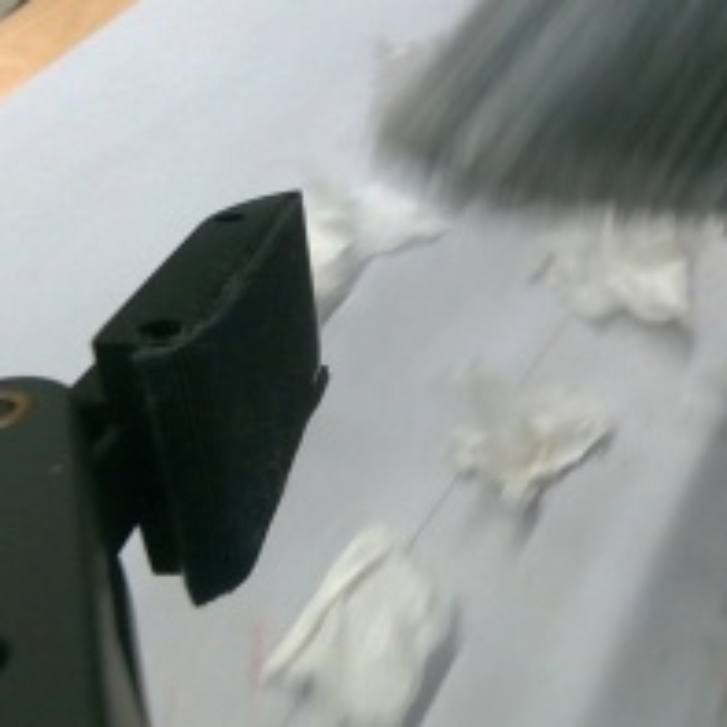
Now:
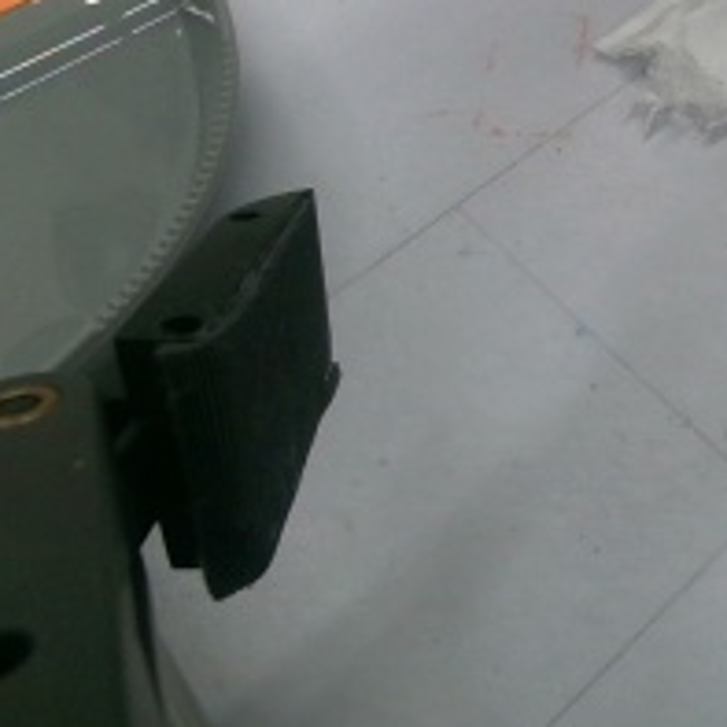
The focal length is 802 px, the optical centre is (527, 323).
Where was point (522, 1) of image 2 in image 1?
[193, 620]
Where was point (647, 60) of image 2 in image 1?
[316, 668]
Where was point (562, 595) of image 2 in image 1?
out of view
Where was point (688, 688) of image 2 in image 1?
out of view
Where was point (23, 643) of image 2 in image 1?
on the gripper
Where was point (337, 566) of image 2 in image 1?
out of view
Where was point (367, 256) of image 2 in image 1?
out of view
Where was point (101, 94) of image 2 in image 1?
out of view
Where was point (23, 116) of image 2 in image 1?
out of view
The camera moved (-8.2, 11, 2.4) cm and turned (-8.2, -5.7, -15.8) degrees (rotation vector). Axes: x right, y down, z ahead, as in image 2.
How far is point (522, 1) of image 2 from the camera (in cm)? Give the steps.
Match in image 1: (193, 620)
Lens distortion: small
With the camera's turn undone = (193, 620) rotated by (8.2, 5.7, 15.8) degrees = (244, 405)
Shift in y = 405 - 1 = 404 px
Pixels from centre = 405 - 323 = 82 px
Depth = (focal length * move down - pixels from centre * move ahead) / shift = (802 * 11 - 82 * 2.4) / 404 = (8822 - 196.8) / 404 = 8625.2 / 404 = 21.3 cm
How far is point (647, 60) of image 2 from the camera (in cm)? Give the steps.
Match in image 1: (316, 668)
Lens distortion: small
With the camera's turn undone = (316, 668) rotated by (8.2, 5.7, 15.8) degrees = (341, 480)
Shift in y = 480 - 60 = 420 px
Pixels from centre = 480 - 323 = 157 px
Depth = (focal length * move down - pixels from centre * move ahead) / shift = (802 * 11 - 157 * 2.4) / 420 = (8822 - 376.8) / 420 = 8445.2 / 420 = 20.1 cm
